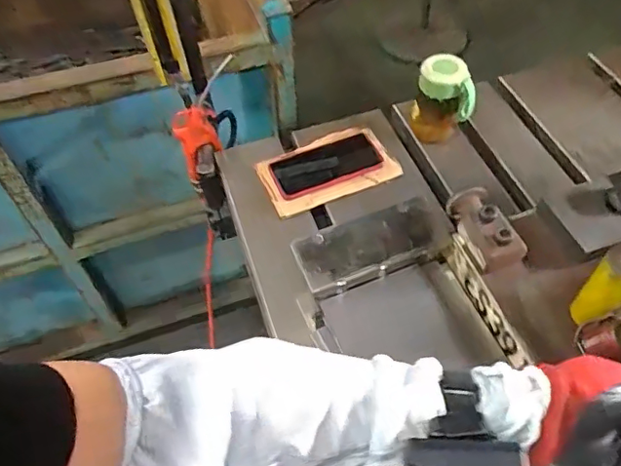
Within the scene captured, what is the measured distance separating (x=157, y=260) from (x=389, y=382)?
1.360 meters

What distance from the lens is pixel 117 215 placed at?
131.7 centimetres

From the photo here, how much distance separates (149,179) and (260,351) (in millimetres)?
994

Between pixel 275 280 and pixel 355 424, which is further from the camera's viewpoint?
pixel 275 280

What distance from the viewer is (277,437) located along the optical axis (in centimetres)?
34.0

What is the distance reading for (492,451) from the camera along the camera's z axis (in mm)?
327

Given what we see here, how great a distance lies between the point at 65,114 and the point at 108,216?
0.280 metres

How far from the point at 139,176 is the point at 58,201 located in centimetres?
19.8

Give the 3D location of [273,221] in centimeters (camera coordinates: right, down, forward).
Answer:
(-6.0, -1.8, 88.8)

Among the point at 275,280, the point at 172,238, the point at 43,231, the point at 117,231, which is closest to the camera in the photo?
the point at 275,280

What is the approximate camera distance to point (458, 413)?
347 mm

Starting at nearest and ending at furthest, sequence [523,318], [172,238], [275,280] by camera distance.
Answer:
[523,318]
[275,280]
[172,238]

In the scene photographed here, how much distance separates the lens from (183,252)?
1608mm

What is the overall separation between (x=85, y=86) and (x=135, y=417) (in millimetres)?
830

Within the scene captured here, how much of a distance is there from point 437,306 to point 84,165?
2.996 feet

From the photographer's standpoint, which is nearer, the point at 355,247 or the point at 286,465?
the point at 286,465

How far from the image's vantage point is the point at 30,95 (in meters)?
0.965

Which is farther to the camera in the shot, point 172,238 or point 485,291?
point 172,238

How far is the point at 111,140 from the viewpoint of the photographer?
1177 millimetres

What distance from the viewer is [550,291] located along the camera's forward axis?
0.546 metres

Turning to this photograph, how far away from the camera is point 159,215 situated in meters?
1.336

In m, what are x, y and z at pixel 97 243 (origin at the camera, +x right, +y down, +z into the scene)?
(-0.517, 0.025, 1.328)

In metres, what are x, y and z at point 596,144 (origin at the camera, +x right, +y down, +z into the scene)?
(0.464, -0.143, 0.887)
